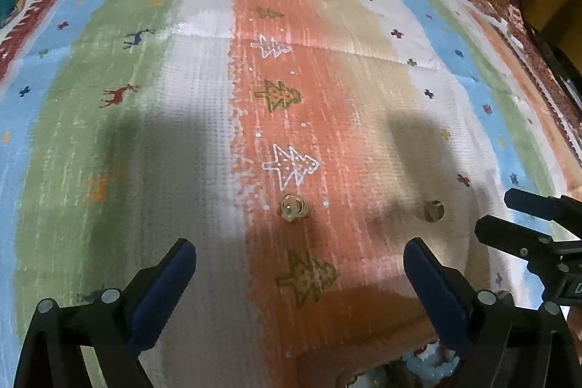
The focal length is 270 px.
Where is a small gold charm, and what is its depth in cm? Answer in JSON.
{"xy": [294, 208], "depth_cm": 18.8}
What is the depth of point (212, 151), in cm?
18.9
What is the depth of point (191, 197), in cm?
16.9
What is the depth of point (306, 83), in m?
0.246
